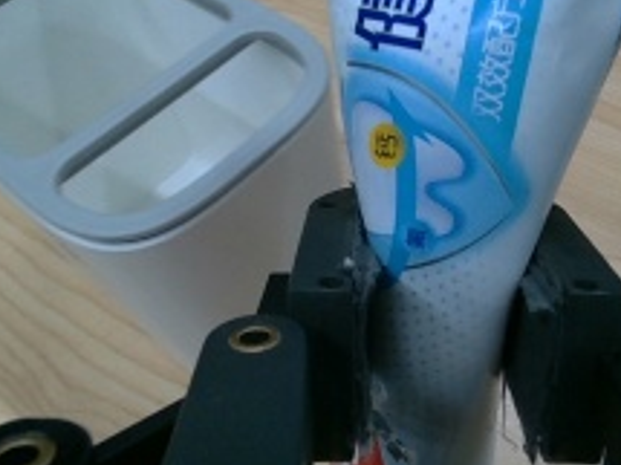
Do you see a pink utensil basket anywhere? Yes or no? no
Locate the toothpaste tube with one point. column 449, row 163
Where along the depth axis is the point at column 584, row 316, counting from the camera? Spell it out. seven centimetres
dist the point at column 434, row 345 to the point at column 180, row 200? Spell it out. seven centimetres
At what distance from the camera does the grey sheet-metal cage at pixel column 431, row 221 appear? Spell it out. grey sheet-metal cage not found
